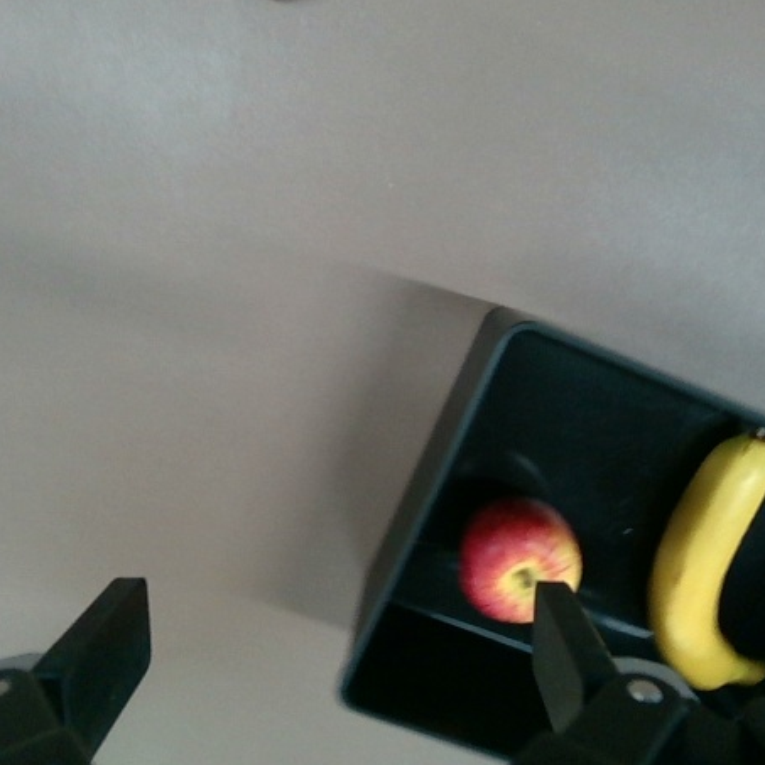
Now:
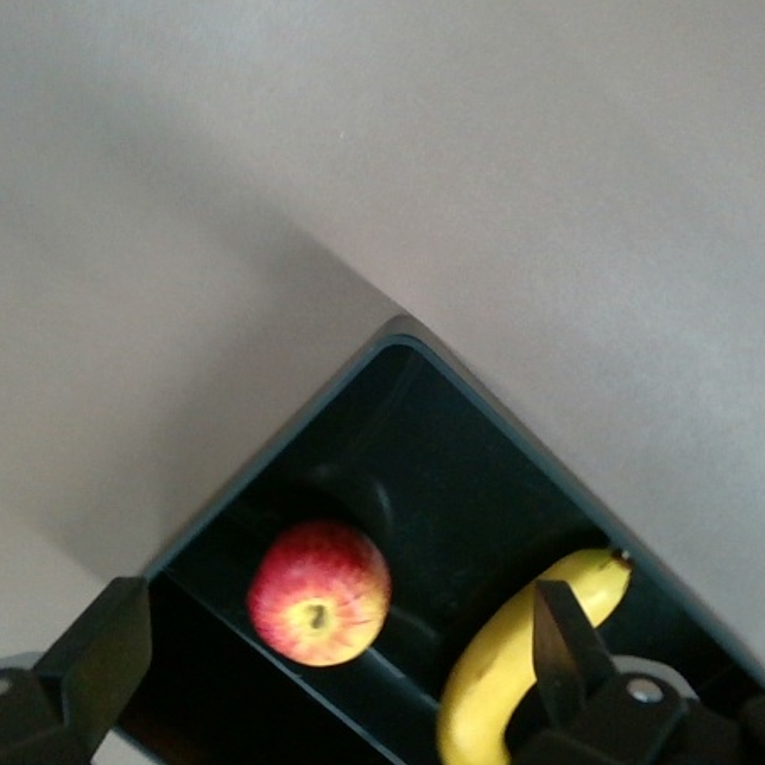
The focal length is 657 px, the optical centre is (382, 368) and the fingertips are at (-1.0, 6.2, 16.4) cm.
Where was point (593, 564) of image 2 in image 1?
[737, 450]
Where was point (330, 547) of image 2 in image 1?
[514, 518]
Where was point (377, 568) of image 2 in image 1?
[557, 520]
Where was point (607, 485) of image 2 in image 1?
[721, 380]
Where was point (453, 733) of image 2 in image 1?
[672, 640]
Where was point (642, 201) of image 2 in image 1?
[657, 136]
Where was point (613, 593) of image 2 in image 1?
[764, 468]
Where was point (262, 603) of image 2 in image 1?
[476, 584]
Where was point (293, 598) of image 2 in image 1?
[500, 570]
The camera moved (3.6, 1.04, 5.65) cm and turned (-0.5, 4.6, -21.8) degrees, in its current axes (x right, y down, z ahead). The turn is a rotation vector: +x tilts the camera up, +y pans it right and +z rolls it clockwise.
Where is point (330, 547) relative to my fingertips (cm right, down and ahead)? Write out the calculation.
Same point in image 1: (514, 518)
Lens distortion: small
With the camera's turn undone = (514, 518) rotated by (0.5, -4.6, 21.8) degrees = (398, 539)
Disparity in x = 398 - 330 = 68 px
Pixels from centre = 398 - 382 = 16 px
Depth = (focal length * move right - pixels from centre * move ahead) / disparity = (657 * 3.6 - 16 * 5.65) / 68 = (2365.2 - 90.4) / 68 = 2274.8 / 68 = 33.5 cm
Right of the camera = (x - centre x) * depth / focal length = (330 - 382) * 33.5 / 657 = -2.7 cm
Down from the camera = (y - centre y) * depth / focal length = (547 - 368) * 33.5 / 657 = 9.1 cm
Offset = (right, down, depth) - fingertips = (-2.7, 9.1, 33.5) - (-1.0, 6.2, 16.4) = (-1.7, 2.9, 17.1) cm
Would closing now pinch that exact spot? no
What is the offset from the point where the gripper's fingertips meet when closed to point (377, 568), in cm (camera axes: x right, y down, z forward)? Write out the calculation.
Same point in image 1: (557, 520)
Lens distortion: small
With the camera's turn undone = (557, 520) rotated by (0.5, -4.6, 21.8) degrees = (436, 555)
Disparity in x = 436 - 377 = 59 px
Pixels from centre = 436 - 382 = 54 px
Depth = (focal length * move right - pixels from centre * move ahead) / disparity = (657 * 3.6 - 54 * 5.65) / 59 = (2365.2 - 305.1) / 59 = 2060.1 / 59 = 34.9 cm
Right of the camera = (x - centre x) * depth / focal length = (377 - 382) * 34.9 / 657 = -0.3 cm
Down from the camera = (y - centre y) * depth / focal length = (568 - 368) * 34.9 / 657 = 10.6 cm
Offset = (right, down, depth) - fingertips = (-0.3, 10.6, 34.9) - (-1.0, 6.2, 16.4) = (0.7, 4.4, 18.5) cm
Would closing now pinch that exact spot? no
